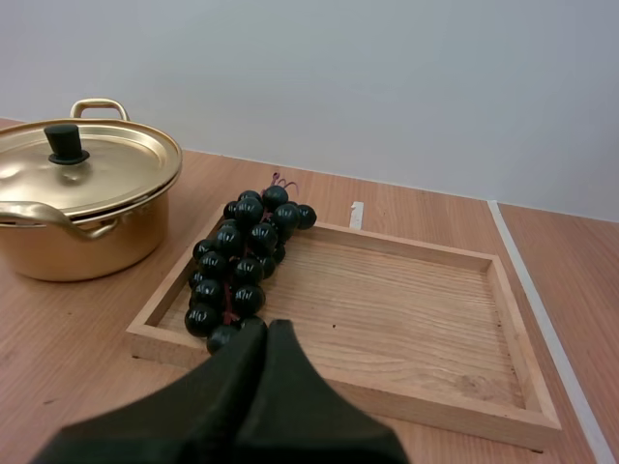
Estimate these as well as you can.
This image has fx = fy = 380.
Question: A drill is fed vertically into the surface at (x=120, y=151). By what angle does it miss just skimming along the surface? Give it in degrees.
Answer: 79

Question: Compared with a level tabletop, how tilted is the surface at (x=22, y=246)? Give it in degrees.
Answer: 74

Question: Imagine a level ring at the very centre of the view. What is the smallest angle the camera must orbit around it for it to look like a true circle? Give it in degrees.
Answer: 55

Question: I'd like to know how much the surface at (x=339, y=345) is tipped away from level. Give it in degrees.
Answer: 1

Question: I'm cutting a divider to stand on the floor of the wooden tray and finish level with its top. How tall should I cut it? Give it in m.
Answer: 0.016

